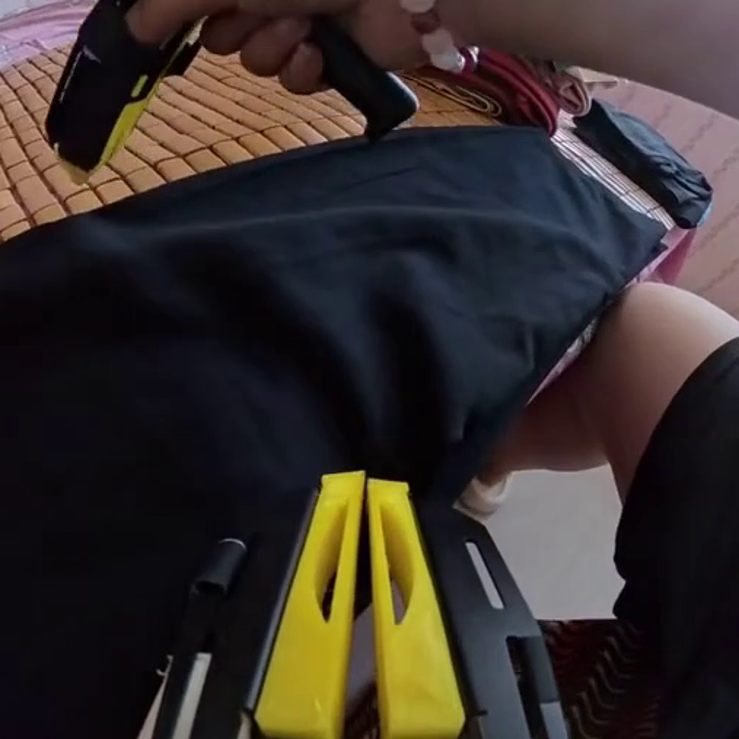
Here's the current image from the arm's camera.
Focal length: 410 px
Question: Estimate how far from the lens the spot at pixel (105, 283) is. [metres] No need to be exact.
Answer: 0.19m, roughly.

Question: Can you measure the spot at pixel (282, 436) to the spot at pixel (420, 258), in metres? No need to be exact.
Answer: Close to 0.15m.

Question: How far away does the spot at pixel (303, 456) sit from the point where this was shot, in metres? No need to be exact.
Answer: The spot at pixel (303, 456) sits about 0.18m away.

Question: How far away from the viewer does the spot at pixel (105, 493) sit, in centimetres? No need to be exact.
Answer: Approximately 14cm.

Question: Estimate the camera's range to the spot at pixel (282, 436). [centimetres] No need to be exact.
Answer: It's roughly 18cm from the lens.

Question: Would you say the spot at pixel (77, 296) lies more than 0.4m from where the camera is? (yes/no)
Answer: No

